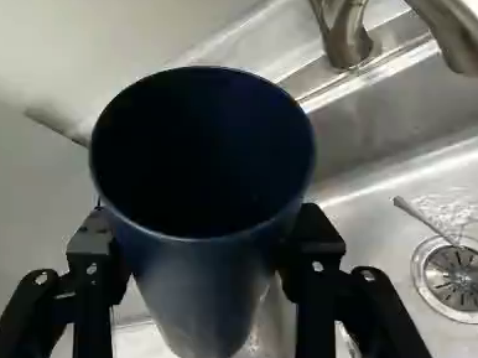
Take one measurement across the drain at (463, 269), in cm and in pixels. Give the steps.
Actual size: about 10.7 cm
Endpoints: (463, 238), (463, 321)
Size in the image = 321 - 238 = 83 px
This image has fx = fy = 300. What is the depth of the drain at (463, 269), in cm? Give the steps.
Depth = focal length * actual size / size in the image = 300 * 10.7 / 83 = 38.7 cm
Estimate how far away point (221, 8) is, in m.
0.450
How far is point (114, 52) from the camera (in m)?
0.497
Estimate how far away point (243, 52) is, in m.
0.483
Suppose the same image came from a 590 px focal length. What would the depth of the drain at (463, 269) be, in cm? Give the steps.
Depth = focal length * actual size / size in the image = 590 * 10.7 / 83 = 76.1 cm
